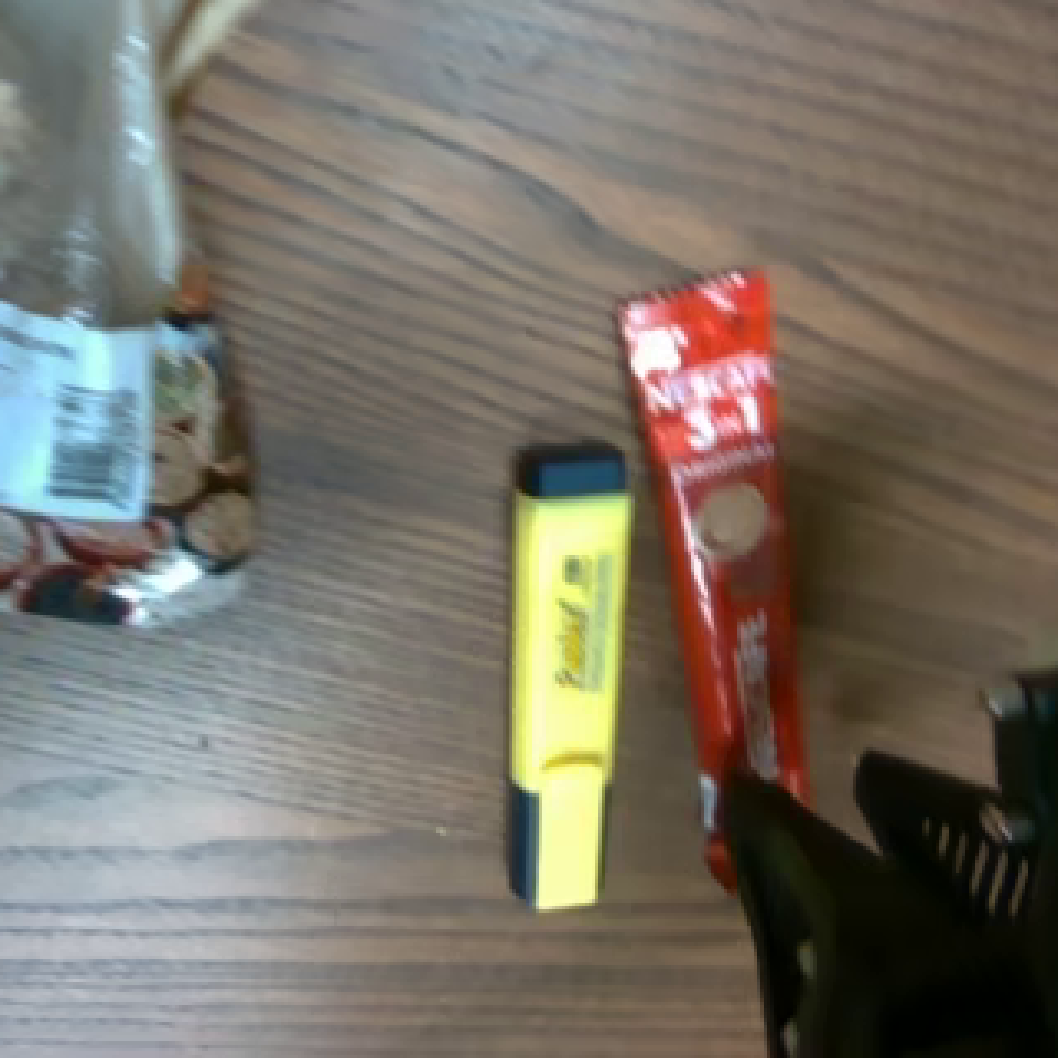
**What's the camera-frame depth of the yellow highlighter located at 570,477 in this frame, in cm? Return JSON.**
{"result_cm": 23.1}

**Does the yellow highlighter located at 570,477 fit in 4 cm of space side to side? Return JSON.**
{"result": true}

